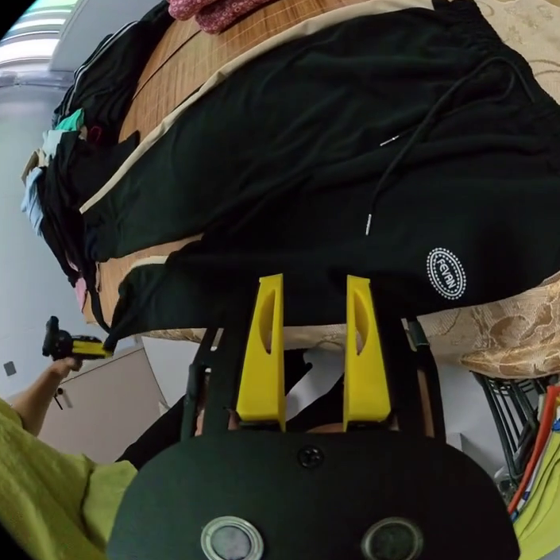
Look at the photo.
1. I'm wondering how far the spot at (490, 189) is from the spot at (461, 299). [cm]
Estimated: 12.3cm.
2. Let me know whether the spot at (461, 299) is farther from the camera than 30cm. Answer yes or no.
no
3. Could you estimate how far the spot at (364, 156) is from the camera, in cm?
22.6cm.
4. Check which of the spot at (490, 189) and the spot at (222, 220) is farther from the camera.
I think the spot at (222, 220).
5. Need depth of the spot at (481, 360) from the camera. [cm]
About 24.5cm.
